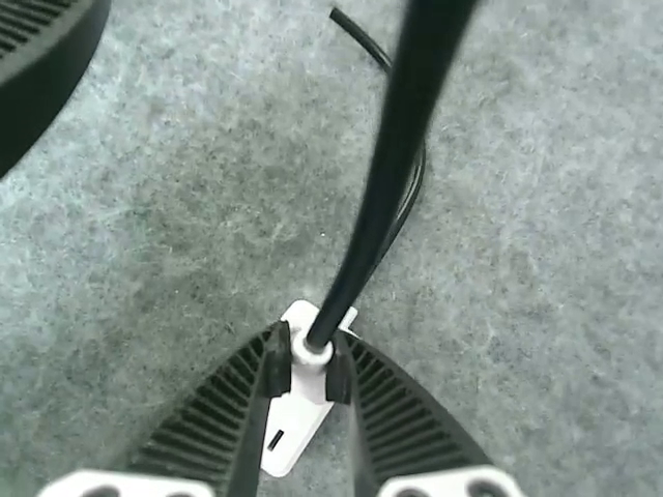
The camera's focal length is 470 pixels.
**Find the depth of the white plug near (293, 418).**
6.3 in

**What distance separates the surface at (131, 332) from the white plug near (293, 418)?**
2.7 in

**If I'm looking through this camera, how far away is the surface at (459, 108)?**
7.3 in

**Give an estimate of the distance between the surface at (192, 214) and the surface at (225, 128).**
1.4 in

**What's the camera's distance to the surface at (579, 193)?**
7.2 in

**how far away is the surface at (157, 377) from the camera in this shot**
6.8 in

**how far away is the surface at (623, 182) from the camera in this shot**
7.3 in

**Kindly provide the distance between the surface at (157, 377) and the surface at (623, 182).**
7.5 in

